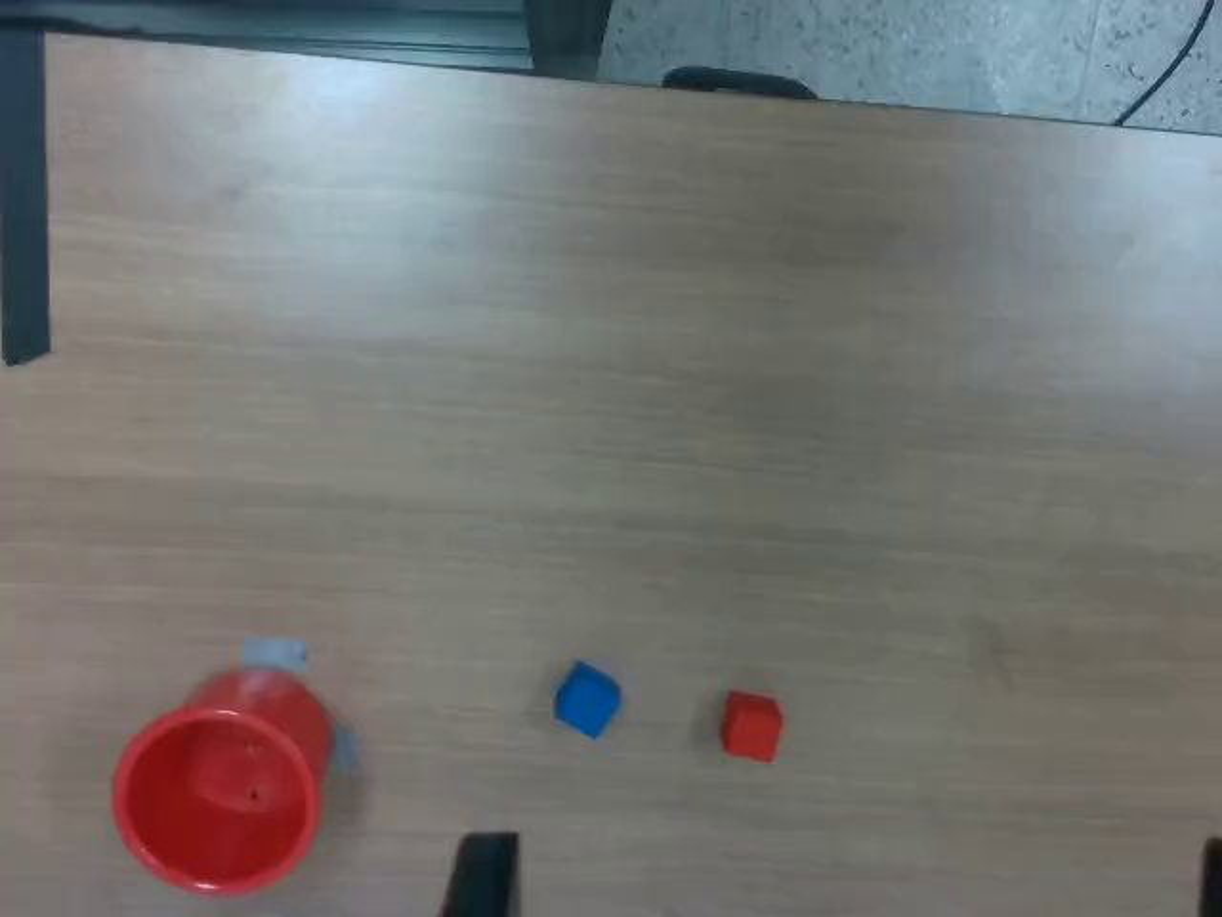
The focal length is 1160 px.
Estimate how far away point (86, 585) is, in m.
0.600
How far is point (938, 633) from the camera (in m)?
0.625
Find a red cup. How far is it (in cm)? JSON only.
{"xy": [216, 799], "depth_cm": 61.9}
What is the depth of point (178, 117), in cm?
55.7
